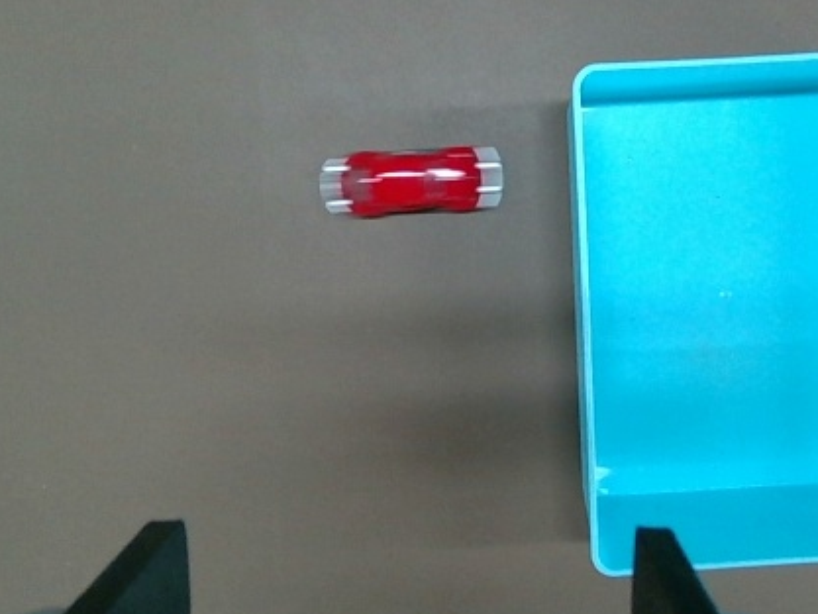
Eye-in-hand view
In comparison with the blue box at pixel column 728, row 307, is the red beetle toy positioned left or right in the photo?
left
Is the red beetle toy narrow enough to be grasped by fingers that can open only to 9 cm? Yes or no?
yes
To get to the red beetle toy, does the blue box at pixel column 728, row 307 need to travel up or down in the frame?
up
